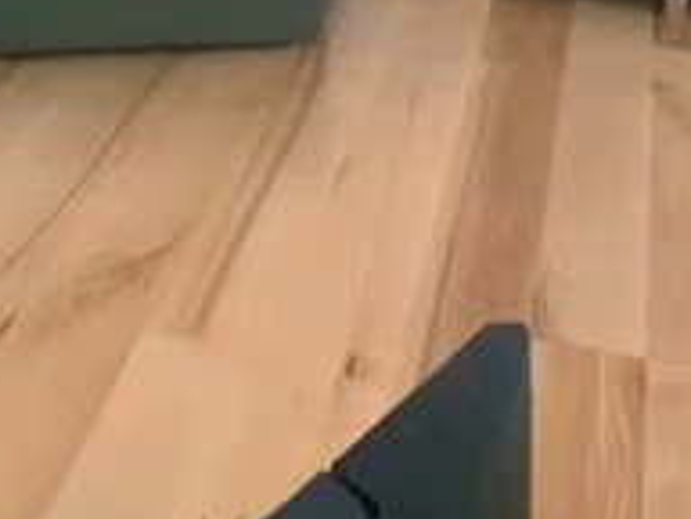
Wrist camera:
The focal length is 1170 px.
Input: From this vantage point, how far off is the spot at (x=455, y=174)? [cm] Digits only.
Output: 50.0
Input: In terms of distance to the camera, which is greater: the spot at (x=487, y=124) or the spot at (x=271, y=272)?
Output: spot at (x=487, y=124)
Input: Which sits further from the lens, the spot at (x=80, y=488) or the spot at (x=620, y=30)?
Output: spot at (x=620, y=30)
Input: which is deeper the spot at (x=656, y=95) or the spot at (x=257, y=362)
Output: spot at (x=656, y=95)
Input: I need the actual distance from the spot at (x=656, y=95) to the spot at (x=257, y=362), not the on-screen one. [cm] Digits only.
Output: 25.7
